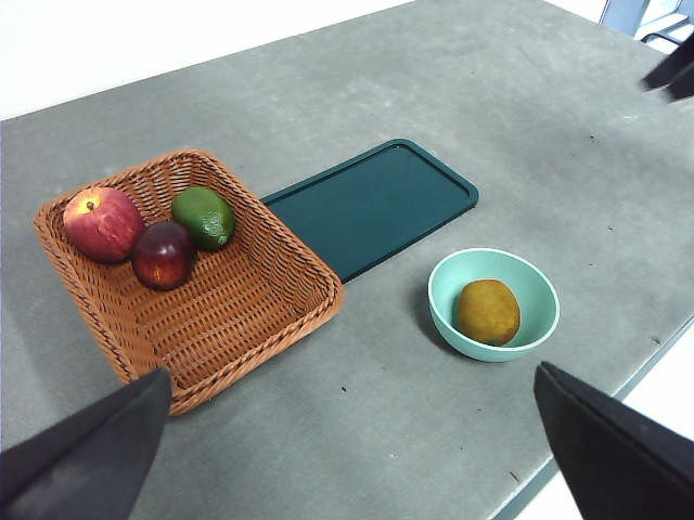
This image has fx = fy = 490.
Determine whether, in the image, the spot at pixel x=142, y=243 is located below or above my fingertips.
above

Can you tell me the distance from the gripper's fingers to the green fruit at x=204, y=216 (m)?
0.420 metres

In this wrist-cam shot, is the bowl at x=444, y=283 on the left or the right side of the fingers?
right

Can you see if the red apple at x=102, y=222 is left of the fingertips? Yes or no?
yes

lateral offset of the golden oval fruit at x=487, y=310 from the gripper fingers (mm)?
right 122 millimetres

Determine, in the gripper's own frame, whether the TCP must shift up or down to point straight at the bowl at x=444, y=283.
down

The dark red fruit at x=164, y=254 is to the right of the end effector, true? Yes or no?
no

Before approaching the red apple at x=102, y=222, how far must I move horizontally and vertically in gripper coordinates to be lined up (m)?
left 0.244 metres; down 0.061 metres

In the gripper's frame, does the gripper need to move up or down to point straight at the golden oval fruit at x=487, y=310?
down

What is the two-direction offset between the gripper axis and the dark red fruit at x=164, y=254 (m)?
left 0.183 metres; down 0.087 metres

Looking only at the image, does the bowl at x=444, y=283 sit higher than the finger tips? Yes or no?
yes

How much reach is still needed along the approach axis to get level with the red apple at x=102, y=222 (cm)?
35.4 centimetres

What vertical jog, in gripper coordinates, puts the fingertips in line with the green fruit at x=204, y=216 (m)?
down 0.063 metres

